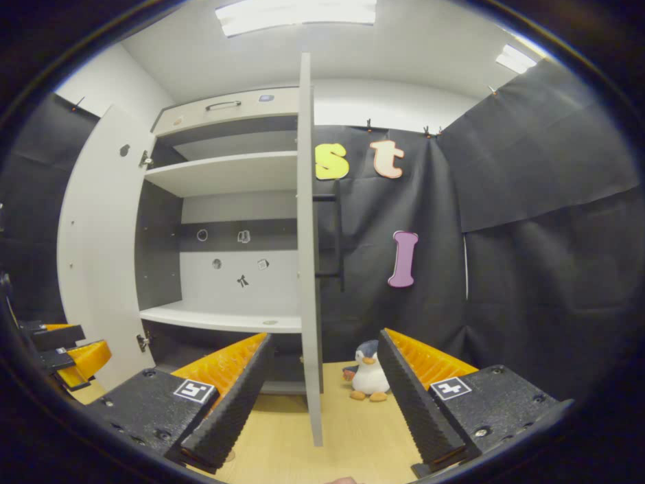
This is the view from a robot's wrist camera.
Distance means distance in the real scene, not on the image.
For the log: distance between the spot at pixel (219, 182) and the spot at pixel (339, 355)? It comes to 101.4 cm.
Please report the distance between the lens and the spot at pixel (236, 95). About 49.4 cm from the camera.
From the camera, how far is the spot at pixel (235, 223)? I'd estimate 75.9 cm.
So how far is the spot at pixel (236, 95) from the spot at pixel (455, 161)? About 107.3 cm, straight-line.
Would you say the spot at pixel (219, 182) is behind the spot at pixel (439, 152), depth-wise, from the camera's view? No.
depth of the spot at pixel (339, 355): It's 96.2 cm away.
